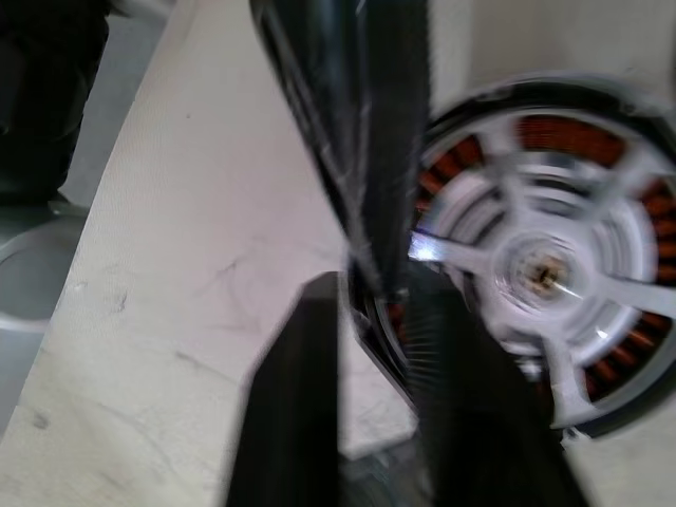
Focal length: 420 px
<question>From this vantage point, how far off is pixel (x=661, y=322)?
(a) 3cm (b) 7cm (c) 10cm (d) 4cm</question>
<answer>(c)</answer>
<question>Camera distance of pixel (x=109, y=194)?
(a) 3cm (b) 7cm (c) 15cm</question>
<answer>(c)</answer>
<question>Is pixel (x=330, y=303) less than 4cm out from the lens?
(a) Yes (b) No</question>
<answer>(b)</answer>
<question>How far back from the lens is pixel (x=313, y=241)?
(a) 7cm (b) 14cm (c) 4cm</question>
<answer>(b)</answer>
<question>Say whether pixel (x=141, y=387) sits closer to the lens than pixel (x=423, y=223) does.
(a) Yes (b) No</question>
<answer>(b)</answer>
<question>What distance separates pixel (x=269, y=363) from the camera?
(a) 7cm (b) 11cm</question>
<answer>(a)</answer>
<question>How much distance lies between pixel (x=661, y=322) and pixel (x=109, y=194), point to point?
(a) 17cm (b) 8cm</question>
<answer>(a)</answer>
